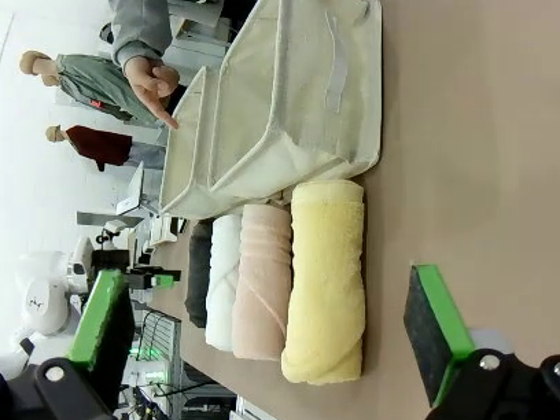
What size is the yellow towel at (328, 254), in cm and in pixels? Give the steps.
True size ≈ 20.9 cm
Endpoints: (320, 384), (333, 181)
Size in pixels = √((333 - 320)² + (384 - 181)²) = 203 px
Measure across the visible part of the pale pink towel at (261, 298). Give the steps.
True size ≈ 20.6 cm
Endpoints: (255, 358), (271, 206)
Size in pixels = √((271 - 255)² + (358 - 206)²) = 153 px
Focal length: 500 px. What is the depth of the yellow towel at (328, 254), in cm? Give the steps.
Depth = focal length × true size / size in pixels = 500 × 20.9 / 203 = 51.5 cm
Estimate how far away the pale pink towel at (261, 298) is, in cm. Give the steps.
Depth = focal length × true size / size in pixels = 500 × 20.6 / 153 = 67.3 cm
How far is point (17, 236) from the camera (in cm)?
430.2
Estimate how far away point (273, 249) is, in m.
0.662
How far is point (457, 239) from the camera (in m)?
0.396
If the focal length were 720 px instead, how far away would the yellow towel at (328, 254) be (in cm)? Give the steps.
Depth = focal length × true size / size in pixels = 720 × 20.9 / 203 = 74.1 cm
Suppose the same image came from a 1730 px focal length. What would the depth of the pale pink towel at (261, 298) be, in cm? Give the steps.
Depth = focal length × true size / size in pixels = 1730 × 20.6 / 153 = 232.9 cm
